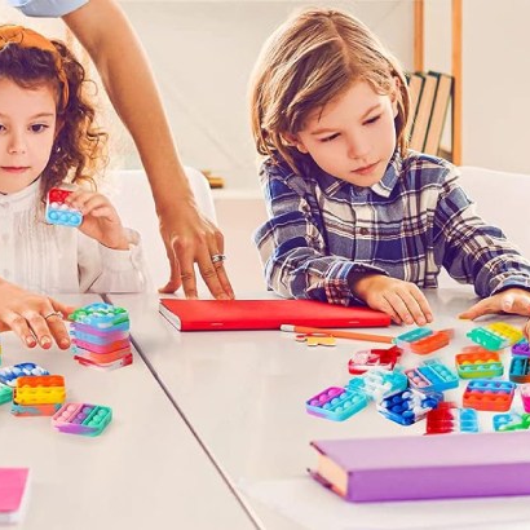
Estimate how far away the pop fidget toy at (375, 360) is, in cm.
193.1
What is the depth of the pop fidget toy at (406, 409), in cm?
176.9
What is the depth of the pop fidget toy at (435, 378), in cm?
185.3
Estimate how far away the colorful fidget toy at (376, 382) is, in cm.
182.3
